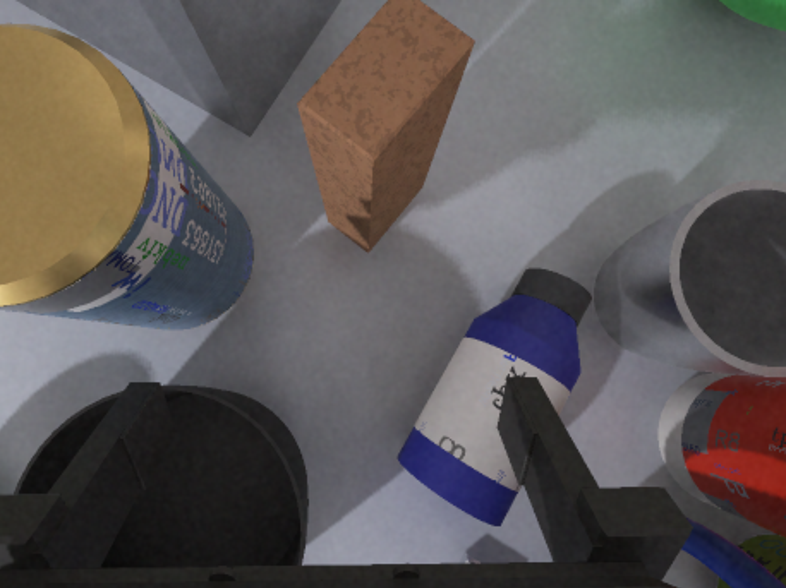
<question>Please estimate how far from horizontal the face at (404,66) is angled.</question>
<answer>0°.</answer>
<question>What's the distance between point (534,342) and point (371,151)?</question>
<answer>9.6 centimetres.</answer>
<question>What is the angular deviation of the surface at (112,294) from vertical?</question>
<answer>0°.</answer>
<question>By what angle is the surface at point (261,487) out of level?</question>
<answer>0°.</answer>
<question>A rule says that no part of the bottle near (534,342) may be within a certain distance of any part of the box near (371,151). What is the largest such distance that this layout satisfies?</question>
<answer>5.8 centimetres.</answer>
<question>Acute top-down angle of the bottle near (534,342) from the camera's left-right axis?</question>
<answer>60°.</answer>
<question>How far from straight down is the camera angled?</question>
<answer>9°.</answer>
